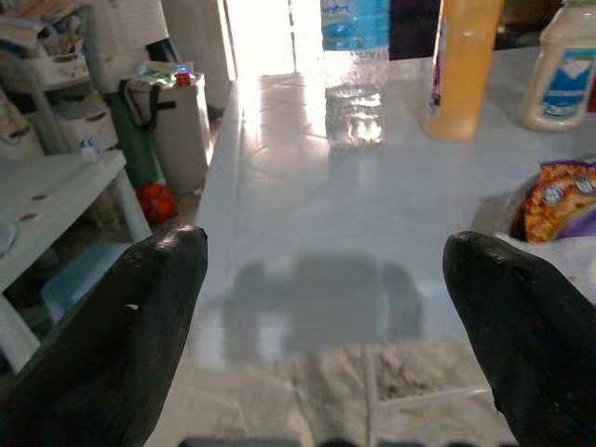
Please determine how far apart point (454,268) and point (522,312) are. I need it in inches. Tell me briefly.
Answer:
Looks like 1.1 inches.
Please determine how far apart point (390,381) and point (328,394) are. I need it in inches. Tell me briefly.
Answer:
Looks like 6.5 inches.
Please determine how far apart point (90,370) and point (530,89) are. I need it in inches. Tell me briefly.
Answer:
Looks like 18.1 inches.
which one is more distant point (530,89) or point (522,312)
Tell me briefly.
Answer:
Probably point (530,89).
